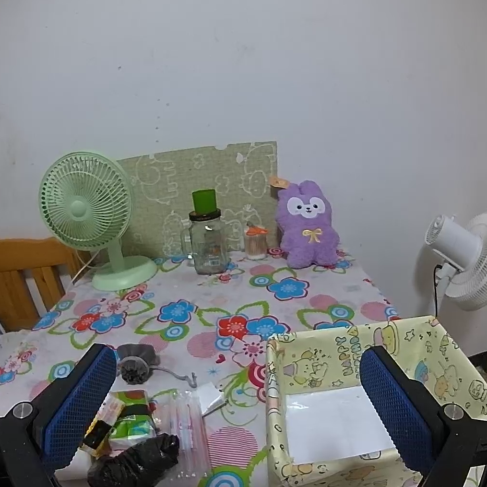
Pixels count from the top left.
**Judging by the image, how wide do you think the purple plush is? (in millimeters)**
117

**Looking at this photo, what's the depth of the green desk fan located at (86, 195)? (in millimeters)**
515

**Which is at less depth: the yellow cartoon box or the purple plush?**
yellow cartoon box

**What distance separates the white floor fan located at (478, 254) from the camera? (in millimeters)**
584

